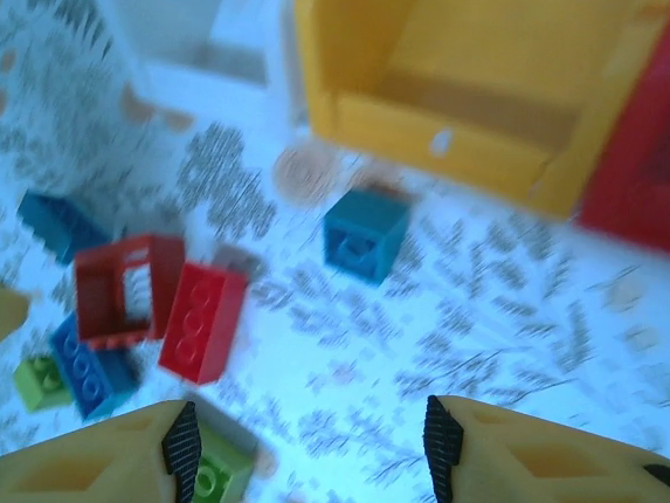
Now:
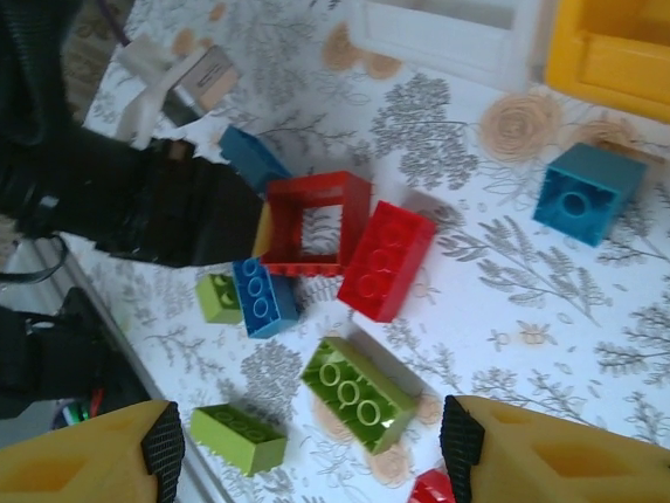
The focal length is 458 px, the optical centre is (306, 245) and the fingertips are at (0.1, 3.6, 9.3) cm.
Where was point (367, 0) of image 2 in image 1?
[144, 56]
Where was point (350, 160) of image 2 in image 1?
[160, 217]
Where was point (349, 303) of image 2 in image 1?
[172, 369]
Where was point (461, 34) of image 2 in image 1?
[230, 90]
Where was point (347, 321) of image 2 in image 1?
[179, 384]
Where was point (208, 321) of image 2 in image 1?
[32, 411]
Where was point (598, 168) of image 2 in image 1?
[367, 213]
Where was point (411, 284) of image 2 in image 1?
[233, 339]
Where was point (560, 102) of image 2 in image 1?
[334, 149]
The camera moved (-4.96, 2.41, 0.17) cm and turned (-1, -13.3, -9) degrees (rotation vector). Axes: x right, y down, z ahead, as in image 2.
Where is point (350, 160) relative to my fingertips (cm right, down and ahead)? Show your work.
Match in image 1: (160, 217)
Lens distortion: small
With the camera's turn undone = (160, 217) rotated by (1, 13.3, 9) degrees = (277, 197)
Parallax in x = 277 − 350 = -73 px
Pixels from centre = 277 − 306 = -29 px
Depth = (focal length × move right − pixels from centre × move ahead) / parallax = (458 × (-4.96) − (-29) × 0.17) / (-73) = (-2271.68 − (-4.93)) / (-73) = -2266.75 / (-73) = 31.1 cm
Right of the camera = (x − centre x) × depth / focal length = (350 − 306) × 31.1 / 458 = 3.0 cm
Down from the camera = (y − centre y) × depth / focal length = (160 − 245) × 31.1 / 458 = -5.8 cm
Offset = (right, down, depth) − fingertips = (3.0, -5.8, 31.1) − (0.1, 3.6, 9.3) = (2.9, -9.4, 21.8) cm
Between the fingers? no
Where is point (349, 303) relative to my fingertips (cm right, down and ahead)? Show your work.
Match in image 1: (172, 369)
Lens distortion: small
With the camera's turn undone = (172, 369) rotated by (1, 13.3, 9) degrees = (266, 342)
Parallax in x = 266 − 349 = -83 px
Pixels from centre = 266 − 306 = -40 px
Depth = (focal length × move right − pixels from centre × move ahead) / parallax = (458 × (-4.96) − (-40) × 0.17) / (-83) = (-2271.68 − (-6.8)) / (-83) = -2264.88 / (-83) = 27.3 cm
Right of the camera = (x − centre x) × depth / focal length = (349 − 306) × 27.3 / 458 = 2.6 cm
Down from the camera = (y − centre y) × depth / focal length = (303 − 245) × 27.3 / 458 = 3.5 cm
Offset = (right, down, depth) − fingertips = (2.6, 3.5, 27.3) − (0.1, 3.6, 9.3) = (2.5, -0.1, 18.0) cm
Between the fingers? no
